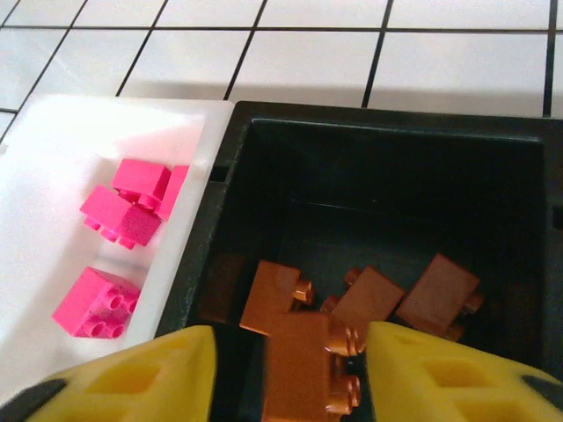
The orange brick located at (303,360) to the surface at (361,232), how far? Give it in mm. Roughly is fine. 81 mm
Compute the depth of the orange brick located at (303,360) in camera coordinates. Give it in mm. Roughly is fine. 130 mm
Which of the two, the surface at (361,232) or the surface at (323,158), is further from the camera? The surface at (361,232)
Give the depth of the surface at (520,259) relative to the camera. Give it in mm. Roughly is fine. 113 mm
Is the separation between the surface at (186,287) and the camera under 300 mm? (Y/N) Y
How far from the camera would you say the surface at (435,188) is? Give it in mm. Roughly is fine. 148 mm
Can you tell how far the surface at (48,178) is from the camera? Give it in mm. Roughly is fine. 187 mm
